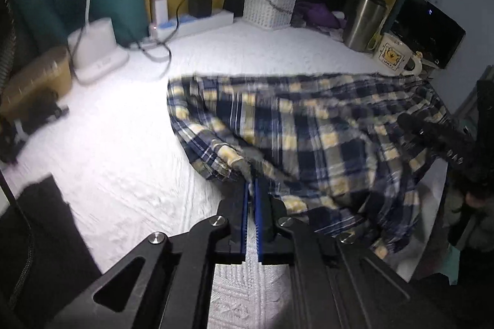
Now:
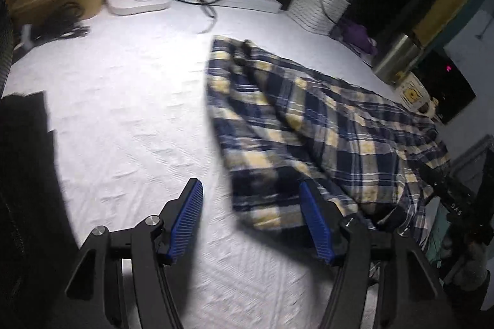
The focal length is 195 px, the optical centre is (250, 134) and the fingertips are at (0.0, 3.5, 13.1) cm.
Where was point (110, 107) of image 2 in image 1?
[101, 171]
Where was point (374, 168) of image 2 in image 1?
[339, 159]
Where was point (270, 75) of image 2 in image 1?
[218, 103]
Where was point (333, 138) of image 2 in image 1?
[291, 142]
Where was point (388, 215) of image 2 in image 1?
[365, 203]
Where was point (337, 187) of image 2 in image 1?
[306, 187]
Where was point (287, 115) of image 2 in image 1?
[241, 133]
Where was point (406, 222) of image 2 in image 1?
[386, 206]
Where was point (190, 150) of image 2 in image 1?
[169, 188]
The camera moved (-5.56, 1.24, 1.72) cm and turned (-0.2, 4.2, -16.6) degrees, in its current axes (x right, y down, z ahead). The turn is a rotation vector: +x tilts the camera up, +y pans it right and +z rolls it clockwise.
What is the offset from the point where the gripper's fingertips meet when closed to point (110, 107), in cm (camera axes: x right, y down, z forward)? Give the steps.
Same point in image 1: (101, 171)
Lens distortion: too large to triangulate
Depth ~ 12.4 cm
Right of the camera ~ -11.0 cm
Down from the camera ~ -2.1 cm
From the fingertips = (right, down, depth) - fingertips = (-11.0, -2.1, 12.4) - (0.0, 3.5, 13.1) = (-11.0, -5.6, -0.7) cm
Would the fingertips close on that exact spot? no
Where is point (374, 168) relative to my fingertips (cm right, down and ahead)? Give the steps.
Same point in image 1: (339, 159)
Lens distortion: too large to triangulate
Depth ~ 15.8 cm
Right of the camera ~ 11.9 cm
Down from the camera ~ 3.3 cm
From the fingertips = (right, down, depth) - fingertips = (11.9, 3.3, 15.8) - (0.0, 3.5, 13.1) = (11.9, -0.2, 2.7) cm
Would the fingertips close on that exact spot? no
